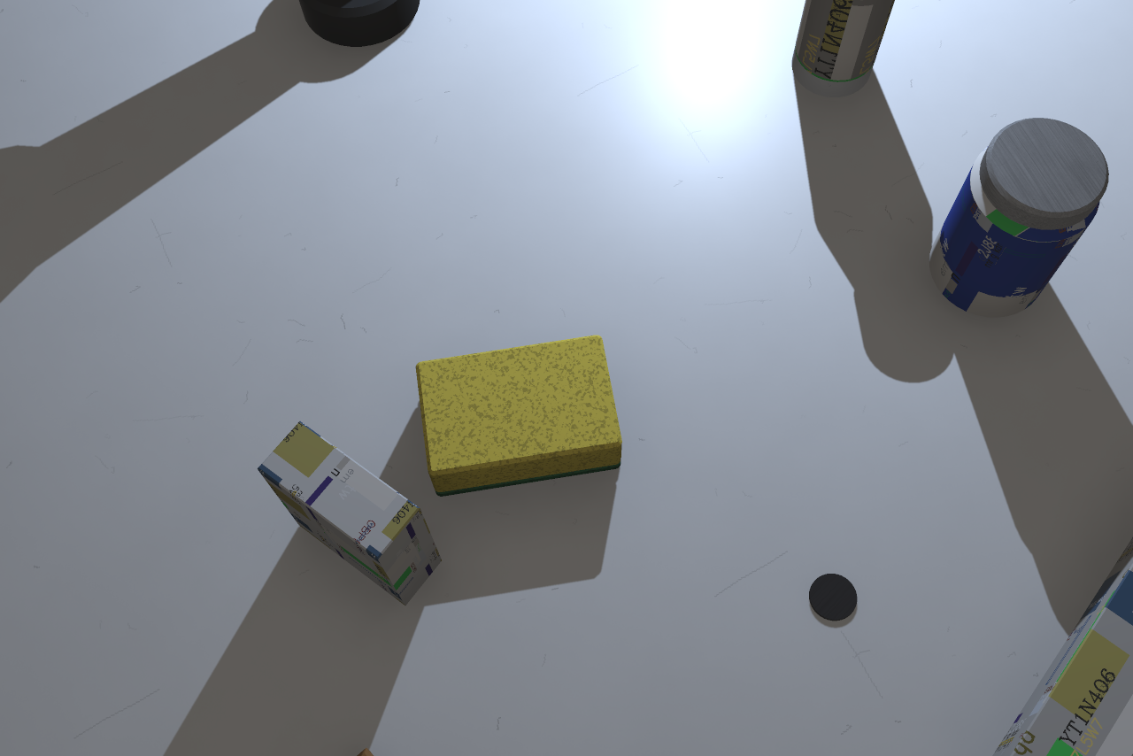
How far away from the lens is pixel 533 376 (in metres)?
0.62

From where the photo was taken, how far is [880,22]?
68.2cm

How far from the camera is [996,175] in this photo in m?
0.58

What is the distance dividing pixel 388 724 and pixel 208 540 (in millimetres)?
139

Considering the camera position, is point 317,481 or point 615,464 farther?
point 615,464

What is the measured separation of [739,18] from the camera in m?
0.77

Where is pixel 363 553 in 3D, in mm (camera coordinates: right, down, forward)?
(-94, 81, 545)

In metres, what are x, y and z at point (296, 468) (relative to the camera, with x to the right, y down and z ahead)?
(-0.125, 0.042, 0.547)

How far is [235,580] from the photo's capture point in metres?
0.61

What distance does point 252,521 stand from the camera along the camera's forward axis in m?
0.63

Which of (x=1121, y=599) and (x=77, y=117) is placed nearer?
(x=1121, y=599)

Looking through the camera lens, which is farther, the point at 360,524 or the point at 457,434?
the point at 457,434

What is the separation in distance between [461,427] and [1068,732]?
1.061 feet

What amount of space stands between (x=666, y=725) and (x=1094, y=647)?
206 mm

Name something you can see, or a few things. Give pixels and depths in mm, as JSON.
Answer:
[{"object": "box", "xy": [352, 512], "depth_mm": 537}, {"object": "coin", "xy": [833, 597], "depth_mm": 602}]

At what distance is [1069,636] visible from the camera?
0.59 m

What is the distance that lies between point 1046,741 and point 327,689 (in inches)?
13.50

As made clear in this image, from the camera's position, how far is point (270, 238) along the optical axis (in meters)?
0.70
